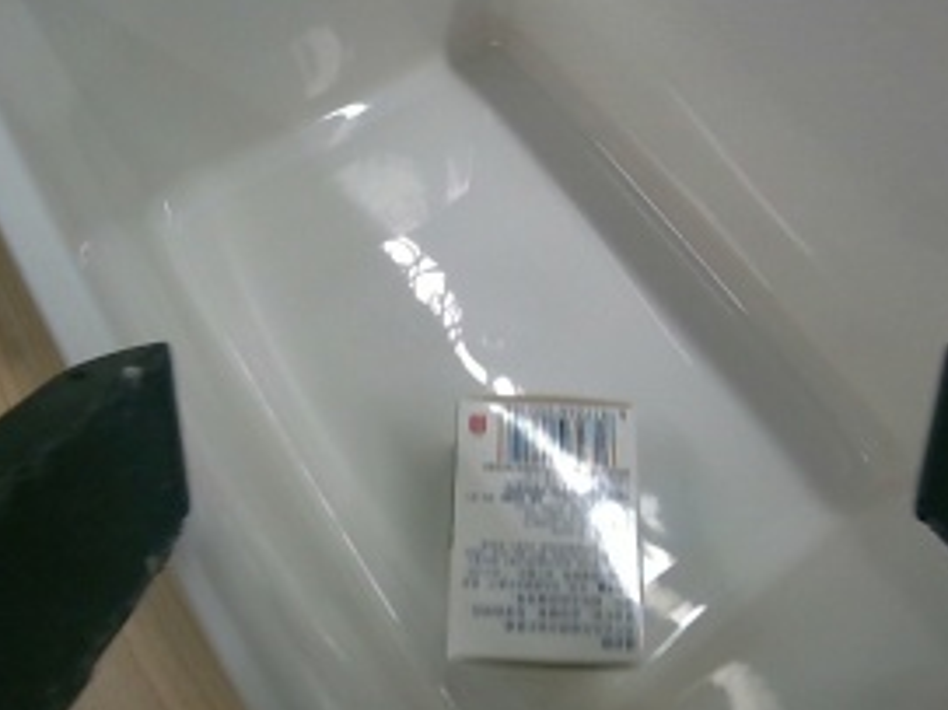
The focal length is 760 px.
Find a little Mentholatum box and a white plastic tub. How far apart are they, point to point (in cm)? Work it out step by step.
Little Mentholatum box: pixel (547, 557), depth ≈ 17.5 cm
White plastic tub: pixel (669, 159), depth ≈ 26.8 cm
Offset in the image plane ≈ 12.3 cm
Depth offset = 26.8 - 17.5 = 9.3 cm
Distance = √(offset in the image plane² + depth offset²) = √(12.3² + 9.3²) = 15.4 cm
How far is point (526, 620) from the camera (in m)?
0.170
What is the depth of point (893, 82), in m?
0.188
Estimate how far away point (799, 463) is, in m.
0.241
